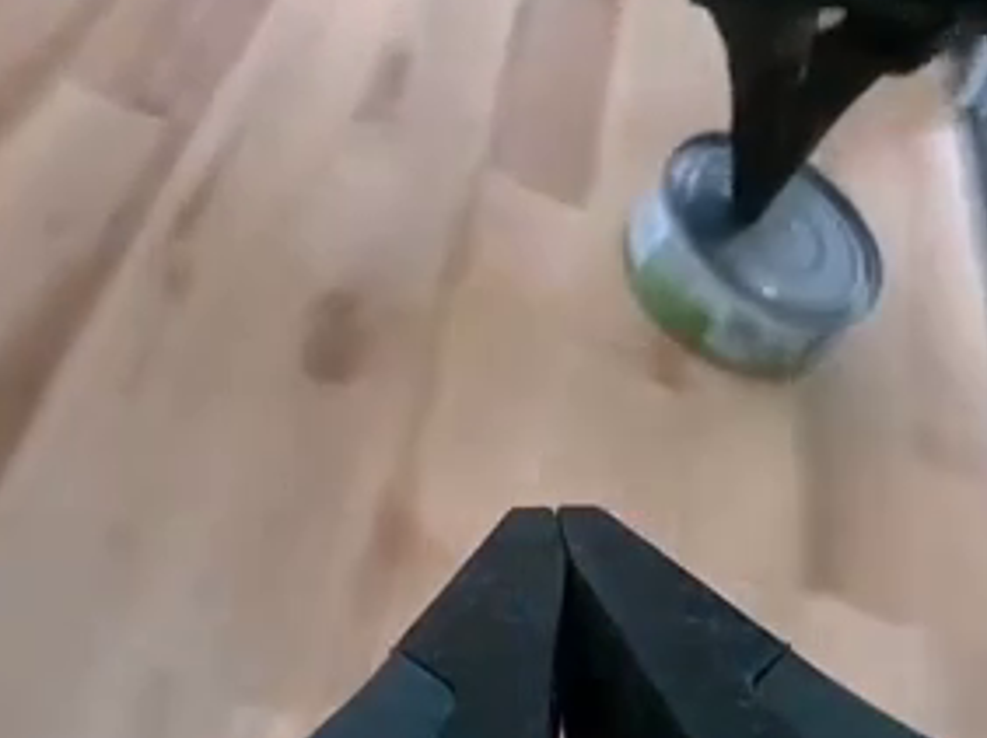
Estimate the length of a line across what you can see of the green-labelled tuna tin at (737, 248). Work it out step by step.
Real size ~ 7.9 cm
Edge pixels: (656, 191), (847, 327)
Size in pixels = sqrt((847 - 656)**2 + (327 - 191)**2) = 234 px
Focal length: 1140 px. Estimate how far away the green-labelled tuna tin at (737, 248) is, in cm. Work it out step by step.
Depth = focal length * real size / size in pixels = 1140 * 7.9 / 234 = 38.5 cm
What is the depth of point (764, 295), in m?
0.37
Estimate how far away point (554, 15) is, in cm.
47.8
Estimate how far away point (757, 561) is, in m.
0.34
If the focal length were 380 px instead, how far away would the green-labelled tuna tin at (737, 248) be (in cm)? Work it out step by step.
Depth = focal length * real size / size in pixels = 380 * 7.9 / 234 = 12.8 cm
